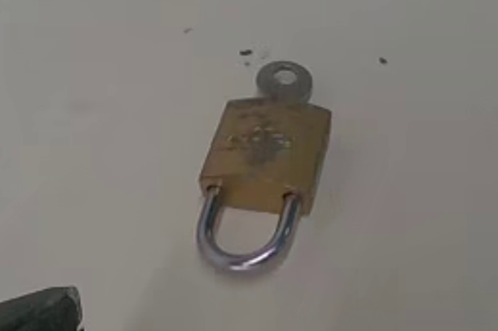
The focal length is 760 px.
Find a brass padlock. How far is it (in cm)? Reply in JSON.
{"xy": [269, 142], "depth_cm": 15.7}
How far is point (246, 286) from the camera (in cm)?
14.8
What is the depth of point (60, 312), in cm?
9.8
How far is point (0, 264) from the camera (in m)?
0.157
